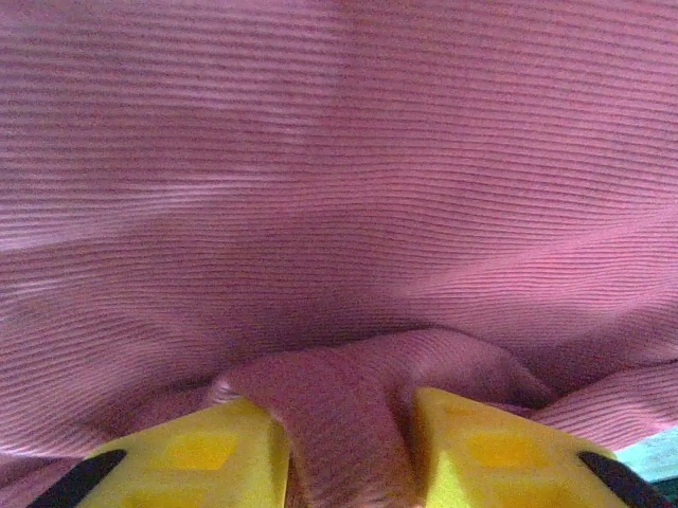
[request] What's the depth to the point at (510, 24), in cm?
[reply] Estimated at 6.4 cm.
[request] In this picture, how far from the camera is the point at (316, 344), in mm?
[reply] Depth: 98 mm.
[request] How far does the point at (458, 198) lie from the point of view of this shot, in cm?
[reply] The point at (458, 198) sits about 8.2 cm away.
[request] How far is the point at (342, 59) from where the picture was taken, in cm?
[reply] The depth is 6.3 cm.
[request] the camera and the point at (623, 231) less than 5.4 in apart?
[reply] yes
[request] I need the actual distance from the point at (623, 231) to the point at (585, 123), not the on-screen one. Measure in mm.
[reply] About 35 mm apart.
